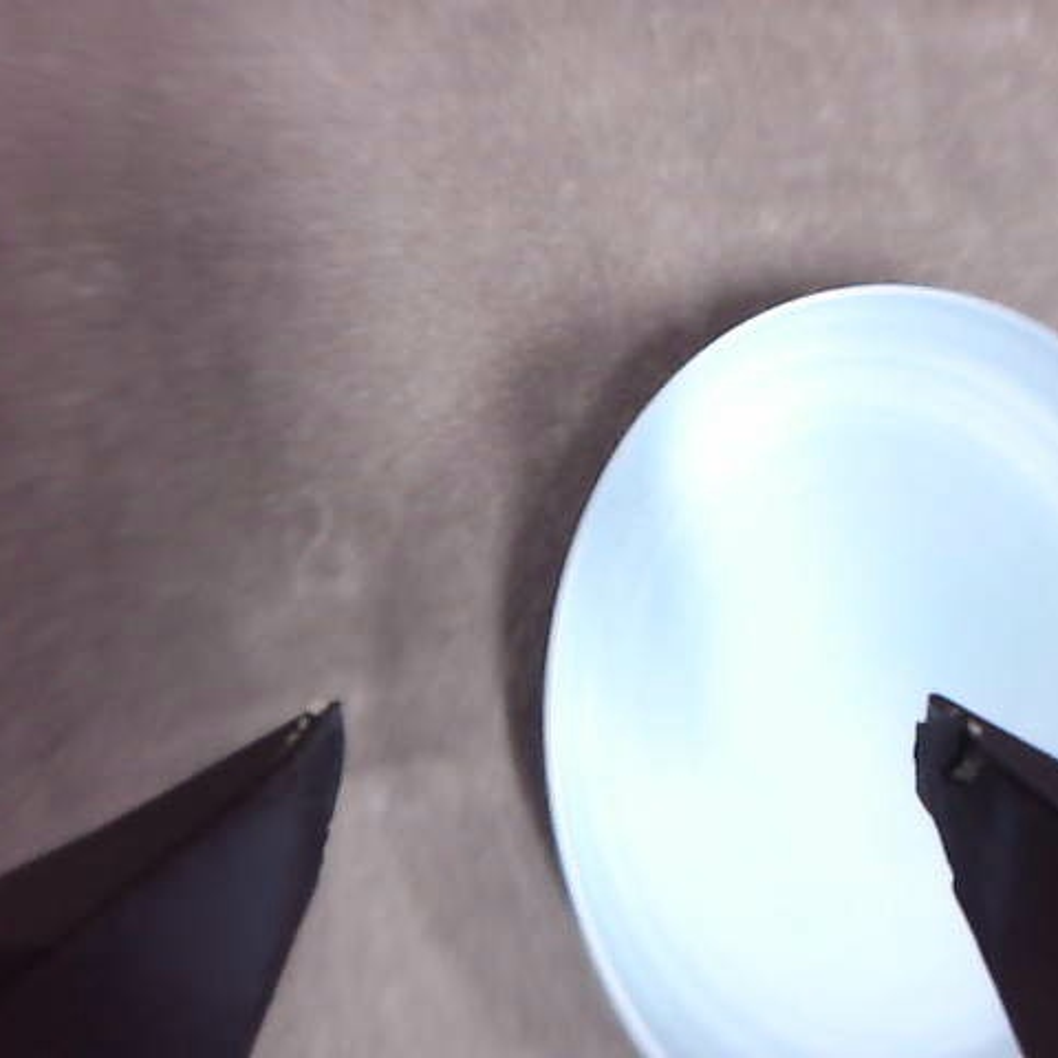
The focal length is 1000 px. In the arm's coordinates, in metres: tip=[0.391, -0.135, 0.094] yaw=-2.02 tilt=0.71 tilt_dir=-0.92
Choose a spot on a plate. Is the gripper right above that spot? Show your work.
Plate: at (902, 682)
Where the gripper would land: (482, 759)
Offset right in the picture ≈ 0.106 m
Offset up in the picture ≈ 0.020 m
Picture right, in the arm's axes = (cos(yaw), sin(yaw)) = (cos(-2.02), sin(-2.02)) = (-0.434, -0.901)
Picture up, in the arm's axes = (-sin(yaw), cos(yaw)) = (0.901, -0.434)
Move = offset right × picture right + offset up × picture up = 0.106 × (-0.434, -0.901) + 0.020 × (0.901, -0.434) = (-0.028, -0.104) m
New position = tip + move = (0.391, -0.135) + (-0.028, -0.104) = (0.363, -0.239) m
Distance to move = √((-0.028)² + (-0.104)²) = 0.108 m
Lined up (within 0.02 m)? 0.108 ≥ 0.02, so no
